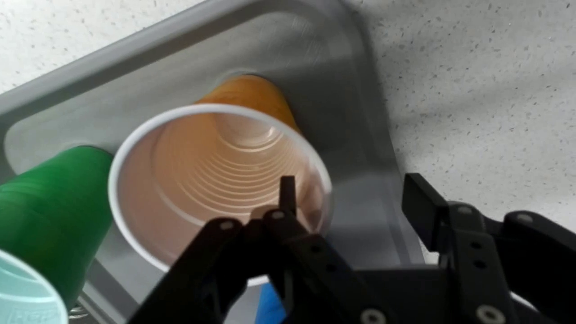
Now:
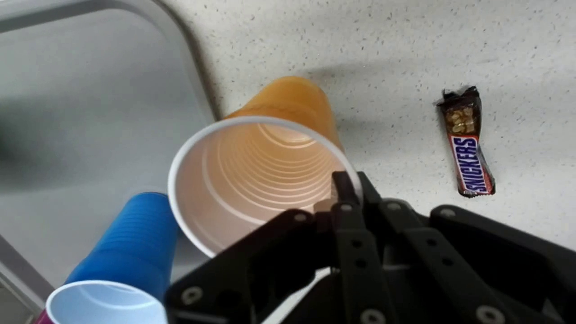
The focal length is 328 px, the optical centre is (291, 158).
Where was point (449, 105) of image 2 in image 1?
out of view
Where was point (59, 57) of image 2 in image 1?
[206, 82]
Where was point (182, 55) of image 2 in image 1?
[352, 51]
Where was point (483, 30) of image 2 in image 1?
out of view
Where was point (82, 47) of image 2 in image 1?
[232, 66]
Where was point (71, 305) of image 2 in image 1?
out of view
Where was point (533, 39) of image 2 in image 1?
out of view
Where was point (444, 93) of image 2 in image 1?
out of view
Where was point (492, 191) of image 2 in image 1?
out of view
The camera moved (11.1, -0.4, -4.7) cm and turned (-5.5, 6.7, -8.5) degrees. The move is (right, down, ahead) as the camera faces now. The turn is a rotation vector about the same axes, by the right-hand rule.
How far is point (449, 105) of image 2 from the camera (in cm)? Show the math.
Same point in image 1: out of view, so can't triangulate
Depth by eye ≈ 29.4 cm
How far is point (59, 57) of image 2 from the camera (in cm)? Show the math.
Same point in image 1: (206, 82)
Lens distortion: small
Corrected for the turn = (206, 82) rotated by (5.5, -6.7, 8.5) degrees = (176, 29)
Parallax in x = 176 - 59 = 117 px
Pixels from centre = 176 - 291 = -115 px
Depth = (focal length * move right - pixels from centre * move ahead) / parallax = (328 * 11.1 - (-115) * (-4.7)) / 117 = (3640.8 - 540.5) / 117 = 3100.3 / 117 = 26.5 cm
